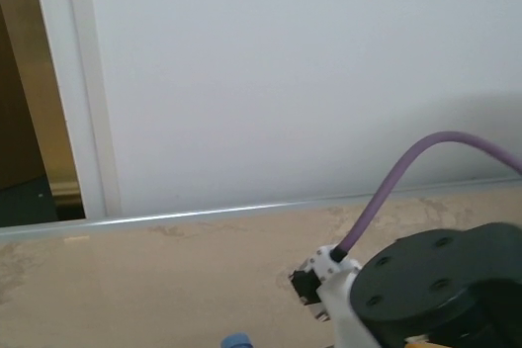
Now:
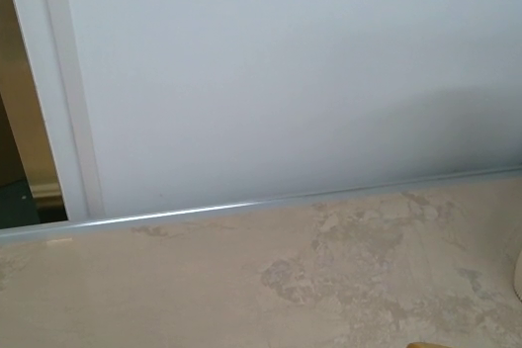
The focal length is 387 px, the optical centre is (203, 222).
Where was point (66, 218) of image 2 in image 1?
[84, 217]
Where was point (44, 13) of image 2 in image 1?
[69, 16]
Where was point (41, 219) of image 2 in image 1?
[59, 217]
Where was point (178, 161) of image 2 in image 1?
[195, 162]
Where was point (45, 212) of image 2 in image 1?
[64, 209]
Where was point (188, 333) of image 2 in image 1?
[202, 332]
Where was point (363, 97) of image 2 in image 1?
[381, 101]
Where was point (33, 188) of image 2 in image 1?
[52, 186]
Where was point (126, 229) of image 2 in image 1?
[142, 229]
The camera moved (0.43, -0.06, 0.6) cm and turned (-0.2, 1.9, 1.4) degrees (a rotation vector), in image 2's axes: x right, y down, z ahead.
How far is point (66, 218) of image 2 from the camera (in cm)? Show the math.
In image 1: (84, 217)
Lens distortion: small
Without the rotation = (84, 217) rotated by (0.2, -1.9, -1.4) degrees = (70, 219)
Parallax in x = 70 - 66 = 4 px, too small to triangulate
Depth by eye: about 67.5 cm
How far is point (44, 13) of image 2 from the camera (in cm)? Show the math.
In image 1: (69, 16)
Lens distortion: small
Without the rotation = (69, 16) rotated by (0.2, -1.9, -1.4) degrees = (49, 15)
Parallax in x = 49 - 44 = 5 px, too small to triangulate
Depth by eye: about 48.0 cm
